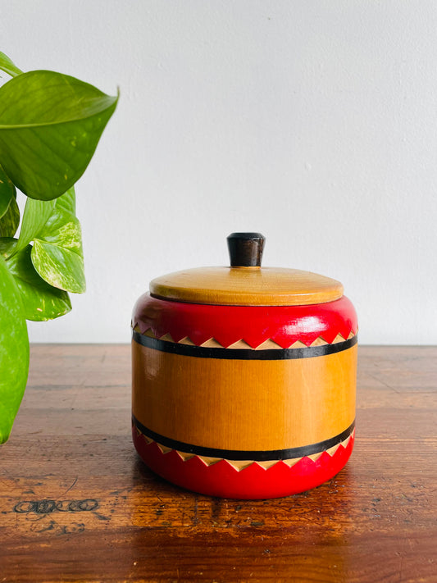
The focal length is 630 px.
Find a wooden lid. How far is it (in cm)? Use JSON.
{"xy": [247, 280], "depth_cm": 35.2}
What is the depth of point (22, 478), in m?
0.371
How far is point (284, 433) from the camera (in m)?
0.338
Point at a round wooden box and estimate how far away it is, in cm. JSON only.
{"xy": [245, 375], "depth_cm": 33.2}
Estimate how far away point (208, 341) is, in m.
0.334
